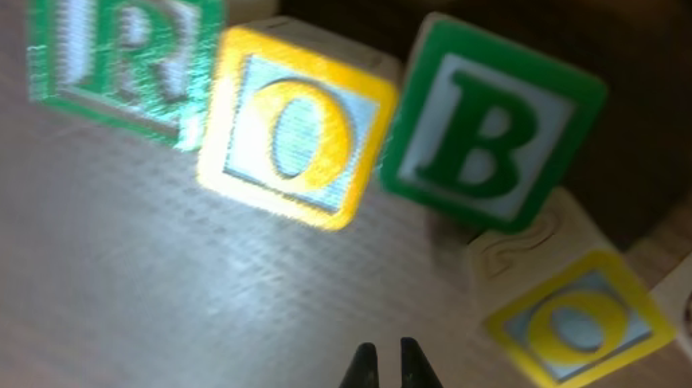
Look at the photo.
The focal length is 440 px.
(1) Give your best guess for how wide the green-lettered block at (x=497, y=109) is.
Solution: 3 cm
(2) i need the depth for the green-lettered block at (x=497, y=109)
Solution: 7 cm
